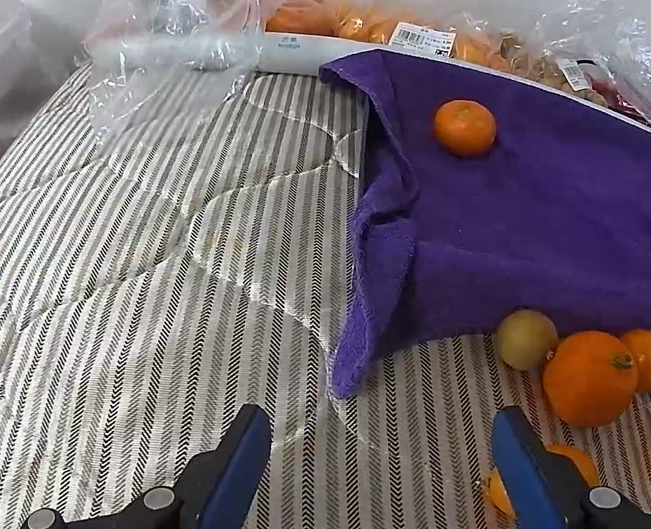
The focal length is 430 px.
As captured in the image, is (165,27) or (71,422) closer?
(71,422)

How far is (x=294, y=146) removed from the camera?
0.263 meters

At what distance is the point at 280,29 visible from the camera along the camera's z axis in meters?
0.335

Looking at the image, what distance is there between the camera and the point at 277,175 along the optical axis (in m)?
0.244

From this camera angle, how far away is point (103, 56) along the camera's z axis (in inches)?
9.00

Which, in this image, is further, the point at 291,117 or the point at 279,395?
the point at 291,117

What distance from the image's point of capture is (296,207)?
0.745 ft

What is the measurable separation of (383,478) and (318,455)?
0.025 metres

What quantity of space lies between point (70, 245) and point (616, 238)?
31.9cm

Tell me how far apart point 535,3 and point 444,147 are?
0.842 feet

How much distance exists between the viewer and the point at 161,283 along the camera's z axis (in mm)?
188

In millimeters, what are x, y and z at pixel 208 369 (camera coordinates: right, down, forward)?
(-47, 41, 163)

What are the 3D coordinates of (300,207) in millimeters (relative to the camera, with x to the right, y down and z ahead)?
(-13, -30, 227)

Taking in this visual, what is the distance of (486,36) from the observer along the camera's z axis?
35.6 centimetres

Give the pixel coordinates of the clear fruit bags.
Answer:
(430, 36)

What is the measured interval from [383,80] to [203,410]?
0.226 meters

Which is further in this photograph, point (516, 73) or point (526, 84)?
point (516, 73)

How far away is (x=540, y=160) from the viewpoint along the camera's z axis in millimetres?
270
